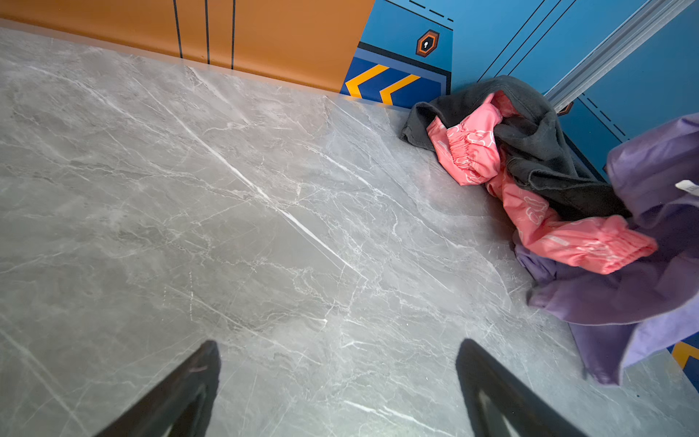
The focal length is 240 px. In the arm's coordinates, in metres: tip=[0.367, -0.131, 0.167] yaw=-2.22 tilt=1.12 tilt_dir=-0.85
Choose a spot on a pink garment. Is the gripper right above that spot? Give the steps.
Pink garment: pixel (595, 243)
Going straight down, the gripper lands at: (272, 380)
Gap right in the image ≈ 0.370 m
Gap up in the image ≈ 0.138 m
Image right, in the arm's axes = (cos(yaw), sin(yaw)) = (cos(-2.22), sin(-2.22)) = (-0.605, -0.797)
Image up, in the arm's axes = (-sin(yaw), cos(yaw)) = (0.797, -0.605)
Move = gap right * image right + gap up * image up = 0.370 * (-0.605, -0.797) + 0.138 * (0.797, -0.605) = (-0.114, -0.378) m
New position = tip + move = (0.367, -0.131) + (-0.114, -0.378) = (0.253, -0.509) m
Length of the move = sqrt((-0.114)^2 + (-0.378)^2) = 0.395 m
Lined up (within 0.02 m)? 0.395 >= 0.02, so no
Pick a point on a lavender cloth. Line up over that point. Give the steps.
Lavender cloth: pixel (632, 310)
Going straight down, the gripper lands at: (272, 380)
Gap right in the image ≈ 0.421 m
Gap up in the image ≈ 0.070 m
Image right, in the arm's axes = (cos(yaw), sin(yaw)) = (cos(-2.22), sin(-2.22)) = (-0.605, -0.797)
Image up, in the arm's axes = (-sin(yaw), cos(yaw)) = (0.797, -0.605)
Move = gap right * image right + gap up * image up = 0.421 * (-0.605, -0.797) + 0.070 * (0.797, -0.605) = (-0.199, -0.378) m
New position = tip + move = (0.367, -0.131) + (-0.199, -0.378) = (0.168, -0.509) m
Length of the move = sqrt((-0.199)^2 + (-0.378)^2) = 0.427 m
Lined up before moving (within 0.02 m)? 0.427 >= 0.02, so no
